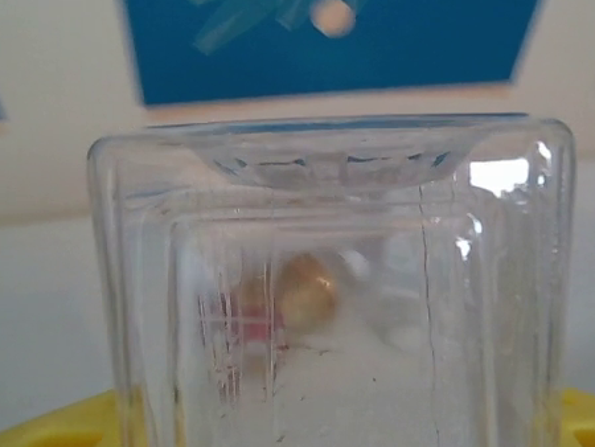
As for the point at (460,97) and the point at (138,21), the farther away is the point at (460,97).
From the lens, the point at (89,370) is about 460 mm away.
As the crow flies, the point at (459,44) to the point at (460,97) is 70 mm.
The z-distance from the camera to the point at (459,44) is 537 mm.
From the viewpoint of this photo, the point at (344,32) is 503 mm away.
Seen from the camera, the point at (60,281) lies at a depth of 527 mm.
